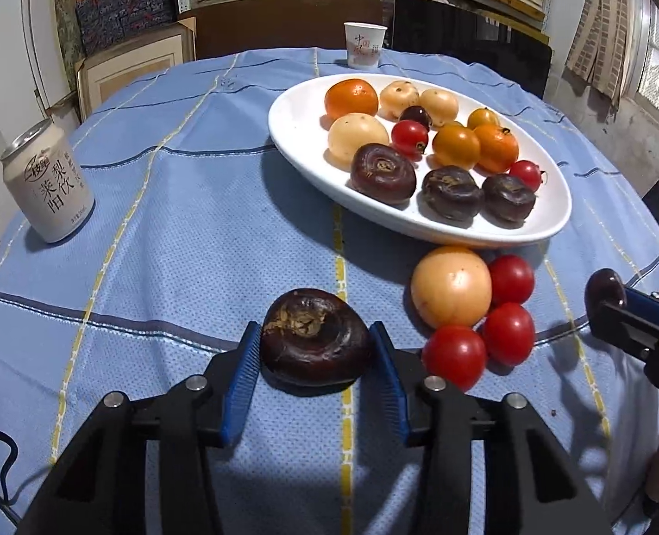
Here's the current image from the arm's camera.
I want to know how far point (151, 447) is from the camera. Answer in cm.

8.8 cm

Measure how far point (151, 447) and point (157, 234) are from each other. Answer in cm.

12.5 cm

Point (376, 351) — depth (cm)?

10.8 cm

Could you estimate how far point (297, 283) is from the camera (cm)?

14.6 cm

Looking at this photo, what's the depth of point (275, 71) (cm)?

36.7 cm

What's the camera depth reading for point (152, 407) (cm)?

6.7 cm

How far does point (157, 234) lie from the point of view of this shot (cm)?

15.6 cm

